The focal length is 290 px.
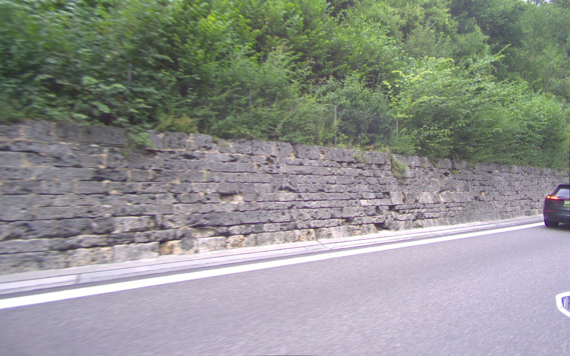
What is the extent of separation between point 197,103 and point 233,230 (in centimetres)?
291

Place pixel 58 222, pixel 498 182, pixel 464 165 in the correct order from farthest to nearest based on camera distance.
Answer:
pixel 498 182 → pixel 464 165 → pixel 58 222

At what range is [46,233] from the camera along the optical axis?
442 centimetres

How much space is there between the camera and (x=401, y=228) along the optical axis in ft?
28.0

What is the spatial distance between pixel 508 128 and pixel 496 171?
7.63 feet

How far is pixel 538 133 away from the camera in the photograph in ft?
48.3

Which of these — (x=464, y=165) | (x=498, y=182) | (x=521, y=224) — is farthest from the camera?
(x=498, y=182)

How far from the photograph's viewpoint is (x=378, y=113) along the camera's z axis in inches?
387

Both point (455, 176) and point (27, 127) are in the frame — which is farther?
point (455, 176)

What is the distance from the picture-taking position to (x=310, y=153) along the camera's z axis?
7429mm

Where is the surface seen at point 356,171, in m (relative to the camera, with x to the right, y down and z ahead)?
(1.93, -0.25, 8.15)

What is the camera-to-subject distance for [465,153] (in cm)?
1177

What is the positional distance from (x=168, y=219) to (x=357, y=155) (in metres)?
5.25

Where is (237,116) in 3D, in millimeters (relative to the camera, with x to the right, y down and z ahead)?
(-1118, -1395, 6627)

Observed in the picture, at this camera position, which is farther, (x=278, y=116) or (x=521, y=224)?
(x=521, y=224)

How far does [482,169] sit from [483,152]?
0.93 m

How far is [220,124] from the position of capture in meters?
6.49

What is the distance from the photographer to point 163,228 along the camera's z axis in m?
5.27

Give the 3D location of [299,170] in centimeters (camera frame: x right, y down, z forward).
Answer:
(31, -22, 710)

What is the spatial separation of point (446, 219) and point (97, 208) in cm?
995

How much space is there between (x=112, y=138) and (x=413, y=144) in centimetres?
881

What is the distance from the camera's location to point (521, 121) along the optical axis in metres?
13.5

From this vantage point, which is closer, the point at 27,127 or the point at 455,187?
the point at 27,127
